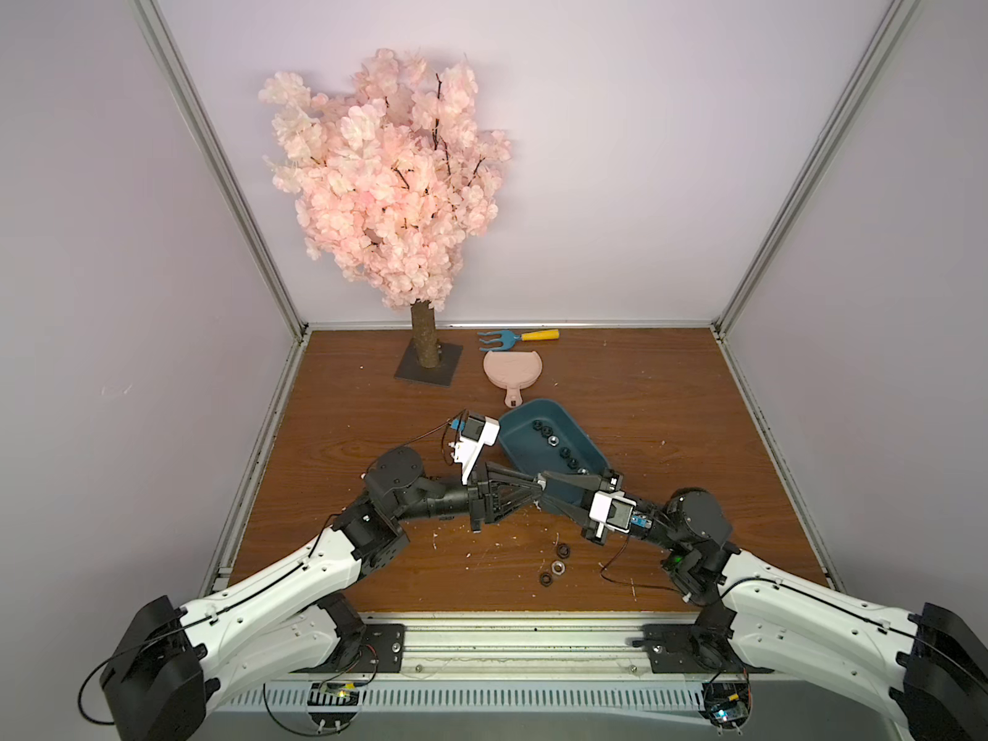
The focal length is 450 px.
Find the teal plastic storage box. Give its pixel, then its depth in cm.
(537, 431), 101.5 cm
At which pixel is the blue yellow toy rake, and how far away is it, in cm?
(506, 341), 118.4 cm
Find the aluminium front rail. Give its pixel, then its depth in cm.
(442, 648), 76.7 cm
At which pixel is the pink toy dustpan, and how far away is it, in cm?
(512, 372), 113.3 cm
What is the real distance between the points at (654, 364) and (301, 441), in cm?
88.6
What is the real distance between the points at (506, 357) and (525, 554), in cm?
49.0
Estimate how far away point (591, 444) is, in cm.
92.5
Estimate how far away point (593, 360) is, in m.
1.150
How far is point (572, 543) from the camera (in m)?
0.863
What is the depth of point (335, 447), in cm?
100.8
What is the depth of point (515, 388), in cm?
107.3
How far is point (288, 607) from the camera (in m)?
0.486
